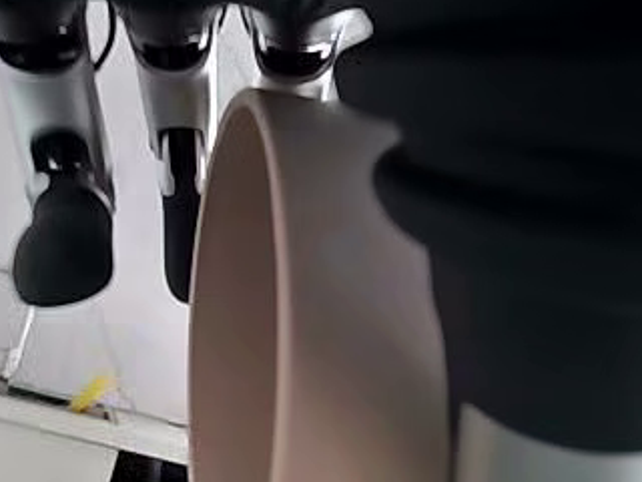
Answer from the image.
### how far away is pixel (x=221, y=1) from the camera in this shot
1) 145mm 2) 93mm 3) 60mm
2)

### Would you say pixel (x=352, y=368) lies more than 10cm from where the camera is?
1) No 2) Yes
1)

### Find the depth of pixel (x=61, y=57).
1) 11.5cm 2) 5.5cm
1)

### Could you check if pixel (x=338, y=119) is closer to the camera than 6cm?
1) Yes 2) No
2)

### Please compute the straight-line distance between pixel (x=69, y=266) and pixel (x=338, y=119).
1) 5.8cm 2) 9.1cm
1)

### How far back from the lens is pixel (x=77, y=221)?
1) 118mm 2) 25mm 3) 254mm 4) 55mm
1)

